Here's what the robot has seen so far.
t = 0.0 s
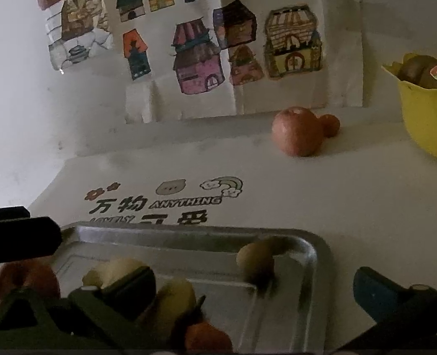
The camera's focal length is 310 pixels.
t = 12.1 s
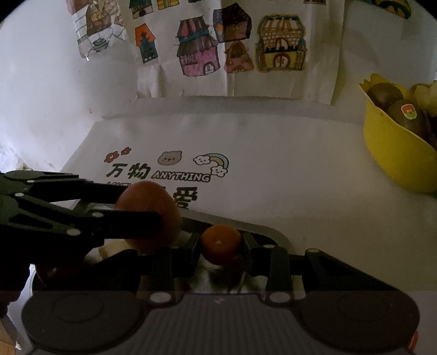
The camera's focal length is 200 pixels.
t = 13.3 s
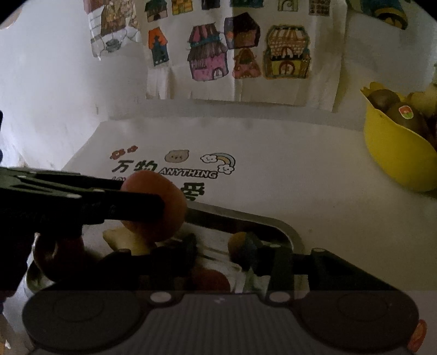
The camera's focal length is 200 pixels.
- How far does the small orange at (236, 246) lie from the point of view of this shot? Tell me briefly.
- Approximately 0.130m.
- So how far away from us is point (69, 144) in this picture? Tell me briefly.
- About 0.569m from the camera.
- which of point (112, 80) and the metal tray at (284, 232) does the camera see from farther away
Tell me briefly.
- The more distant is point (112, 80).
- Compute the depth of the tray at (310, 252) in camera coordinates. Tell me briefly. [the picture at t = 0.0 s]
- 0.225m or so.
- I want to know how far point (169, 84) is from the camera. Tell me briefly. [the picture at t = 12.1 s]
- The depth is 0.352m.
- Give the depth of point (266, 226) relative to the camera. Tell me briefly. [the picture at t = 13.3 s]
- It's about 0.180m away.
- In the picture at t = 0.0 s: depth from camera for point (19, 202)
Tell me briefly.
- About 0.738m from the camera.
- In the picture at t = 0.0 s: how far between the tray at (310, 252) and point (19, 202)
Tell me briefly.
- 0.813m or so.
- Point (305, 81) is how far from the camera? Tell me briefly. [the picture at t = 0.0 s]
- Its depth is about 0.417m.
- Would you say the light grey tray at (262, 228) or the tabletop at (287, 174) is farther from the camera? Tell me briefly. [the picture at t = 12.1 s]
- The tabletop is further.
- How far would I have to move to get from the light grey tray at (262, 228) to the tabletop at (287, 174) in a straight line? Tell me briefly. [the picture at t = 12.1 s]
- About 0.092m apart.
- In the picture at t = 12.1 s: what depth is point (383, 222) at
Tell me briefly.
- Around 0.172m.
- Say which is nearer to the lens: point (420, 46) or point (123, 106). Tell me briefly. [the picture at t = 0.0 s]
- Point (420, 46) is closest.
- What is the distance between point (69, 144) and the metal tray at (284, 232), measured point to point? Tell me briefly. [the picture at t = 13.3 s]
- roughly 0.754m
